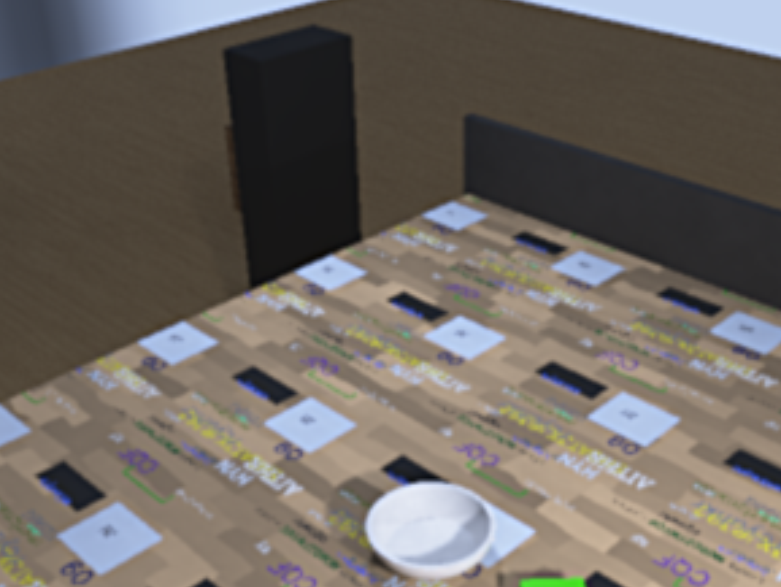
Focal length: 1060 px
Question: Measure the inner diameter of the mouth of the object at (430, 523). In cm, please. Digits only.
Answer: 11.6

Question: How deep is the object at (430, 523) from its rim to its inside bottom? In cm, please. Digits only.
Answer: 2.9

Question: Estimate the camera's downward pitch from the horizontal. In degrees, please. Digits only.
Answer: 29

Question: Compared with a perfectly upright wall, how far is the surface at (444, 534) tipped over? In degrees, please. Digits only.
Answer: 89

